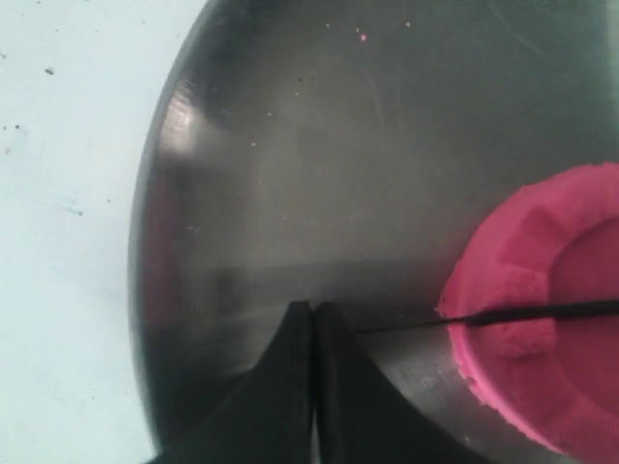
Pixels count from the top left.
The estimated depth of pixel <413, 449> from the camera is 6.2 centimetres.
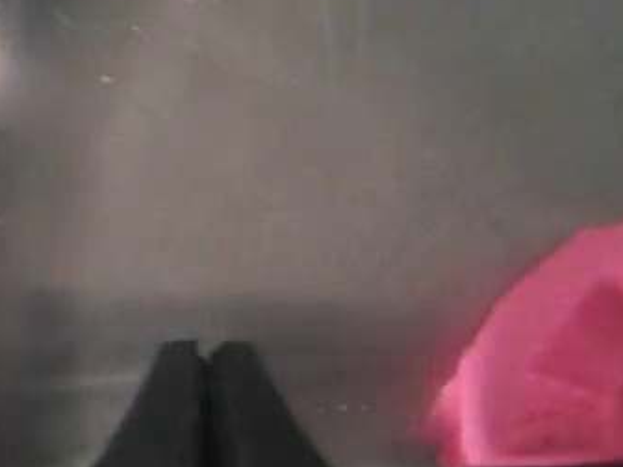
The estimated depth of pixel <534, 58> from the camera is 15.5 centimetres.
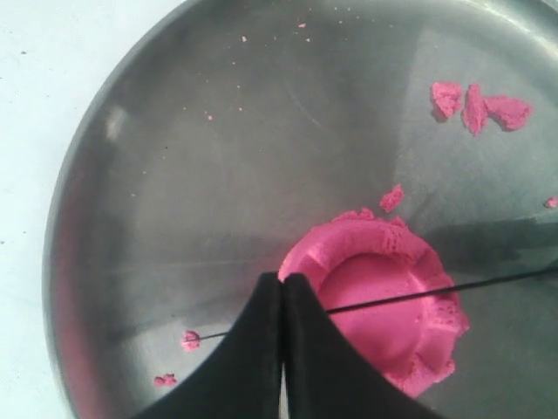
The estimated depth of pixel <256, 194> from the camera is 18.1 centimetres.
